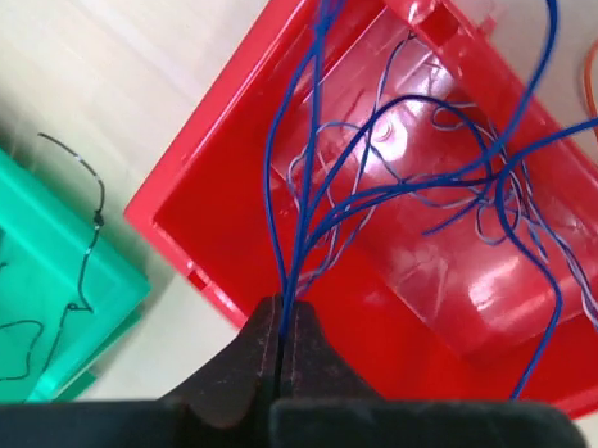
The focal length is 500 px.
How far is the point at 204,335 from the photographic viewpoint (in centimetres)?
30.0

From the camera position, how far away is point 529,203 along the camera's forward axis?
0.192 meters

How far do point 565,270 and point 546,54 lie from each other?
0.083 meters

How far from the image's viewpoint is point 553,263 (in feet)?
0.647

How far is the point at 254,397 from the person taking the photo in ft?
0.249

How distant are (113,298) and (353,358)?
0.132 metres

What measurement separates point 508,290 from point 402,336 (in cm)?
5.0

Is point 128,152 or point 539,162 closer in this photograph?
point 539,162

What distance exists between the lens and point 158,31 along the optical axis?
0.746 ft

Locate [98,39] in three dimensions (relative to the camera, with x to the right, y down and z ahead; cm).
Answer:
(-9.4, -8.7, 24.2)

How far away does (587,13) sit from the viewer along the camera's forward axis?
6.40 inches

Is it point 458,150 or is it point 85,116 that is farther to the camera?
point 85,116

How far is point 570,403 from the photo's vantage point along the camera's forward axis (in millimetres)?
173

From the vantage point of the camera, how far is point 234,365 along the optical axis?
0.091 metres

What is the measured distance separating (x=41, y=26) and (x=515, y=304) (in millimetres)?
258

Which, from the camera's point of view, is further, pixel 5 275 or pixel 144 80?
pixel 5 275

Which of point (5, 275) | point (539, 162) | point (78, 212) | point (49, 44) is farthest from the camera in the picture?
point (5, 275)

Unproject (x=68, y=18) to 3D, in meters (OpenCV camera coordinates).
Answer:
(-0.109, -0.097, 0.243)

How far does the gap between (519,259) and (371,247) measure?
6.3 centimetres

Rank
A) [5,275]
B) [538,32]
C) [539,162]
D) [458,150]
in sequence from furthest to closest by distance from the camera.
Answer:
[5,275]
[458,150]
[538,32]
[539,162]

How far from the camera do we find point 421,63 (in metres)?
0.186

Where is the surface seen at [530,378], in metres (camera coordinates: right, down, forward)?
(0.093, 0.062, 0.196)

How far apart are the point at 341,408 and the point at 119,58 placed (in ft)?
0.799
